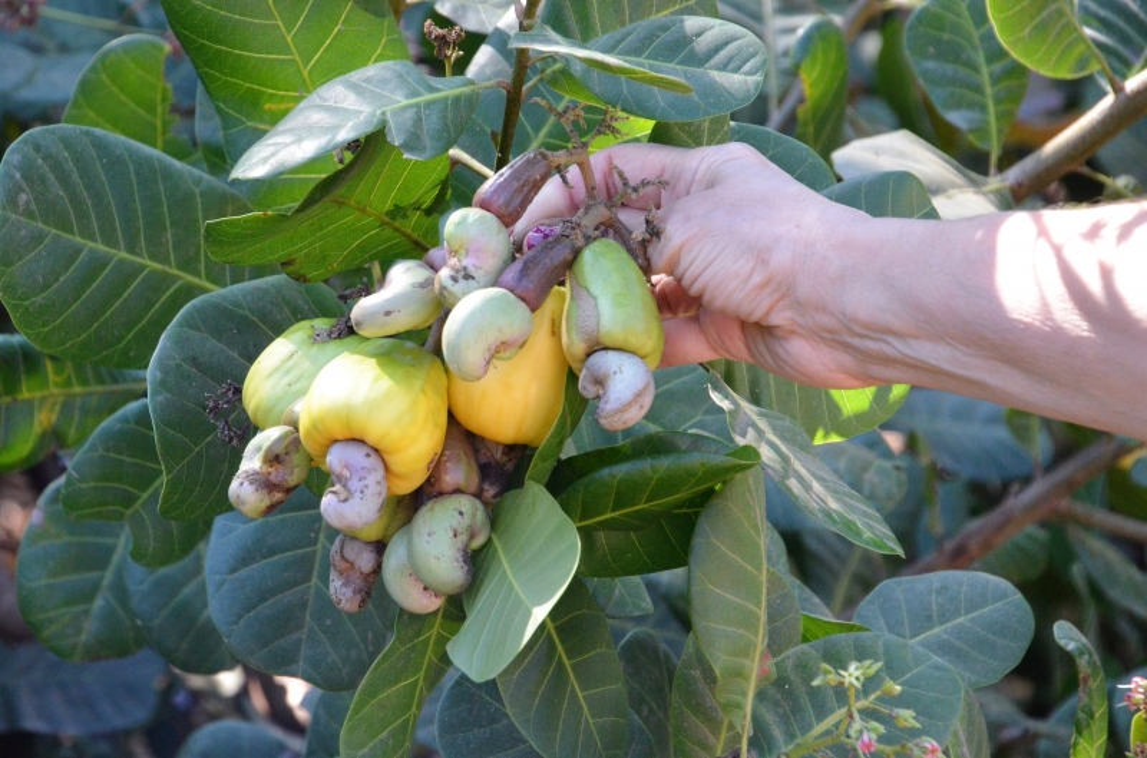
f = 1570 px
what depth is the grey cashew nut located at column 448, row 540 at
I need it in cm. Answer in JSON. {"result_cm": 59.8}
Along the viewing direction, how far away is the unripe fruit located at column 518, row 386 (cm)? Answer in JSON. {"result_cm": 61.6}
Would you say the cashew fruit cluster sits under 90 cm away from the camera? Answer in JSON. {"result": true}
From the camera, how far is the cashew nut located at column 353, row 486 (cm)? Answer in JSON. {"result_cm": 57.7}
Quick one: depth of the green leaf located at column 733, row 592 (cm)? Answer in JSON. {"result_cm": 63.5}
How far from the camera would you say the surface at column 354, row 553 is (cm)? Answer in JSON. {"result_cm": 62.7}
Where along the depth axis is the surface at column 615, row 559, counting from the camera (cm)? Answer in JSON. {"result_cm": 66.2}
